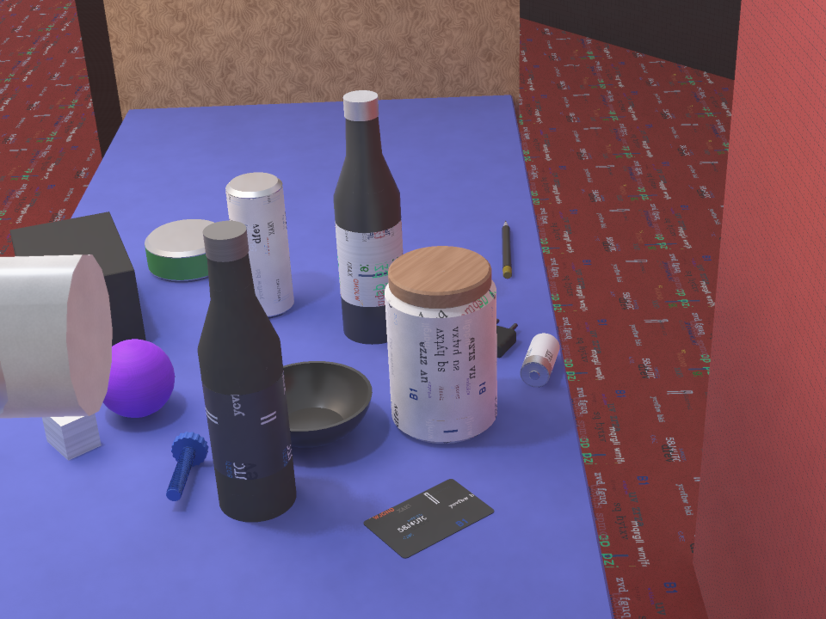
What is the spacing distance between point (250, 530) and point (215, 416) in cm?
9.6

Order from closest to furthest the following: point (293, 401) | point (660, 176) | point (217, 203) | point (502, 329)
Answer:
point (293, 401)
point (502, 329)
point (217, 203)
point (660, 176)

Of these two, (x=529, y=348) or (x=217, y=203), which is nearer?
(x=529, y=348)

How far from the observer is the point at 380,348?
118.7cm

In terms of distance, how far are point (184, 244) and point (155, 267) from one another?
0.039 meters

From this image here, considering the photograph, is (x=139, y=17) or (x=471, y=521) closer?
(x=471, y=521)

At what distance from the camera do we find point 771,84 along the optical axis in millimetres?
1576

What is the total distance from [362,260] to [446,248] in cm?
12.8

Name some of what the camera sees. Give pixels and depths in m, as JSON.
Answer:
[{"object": "card", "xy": [428, 517], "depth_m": 0.968}]

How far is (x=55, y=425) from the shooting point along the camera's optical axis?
3.430 ft

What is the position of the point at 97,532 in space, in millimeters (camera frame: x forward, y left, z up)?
(970, 238, -168)

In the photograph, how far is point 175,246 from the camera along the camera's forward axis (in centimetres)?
131.0

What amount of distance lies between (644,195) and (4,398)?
313.8 centimetres

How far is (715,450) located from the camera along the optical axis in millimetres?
1973

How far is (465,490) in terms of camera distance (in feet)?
3.267

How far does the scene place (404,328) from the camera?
1004 mm

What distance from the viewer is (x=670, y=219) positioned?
334.8 centimetres

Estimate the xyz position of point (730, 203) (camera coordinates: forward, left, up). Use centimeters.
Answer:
(181.3, -44.7, 15.0)
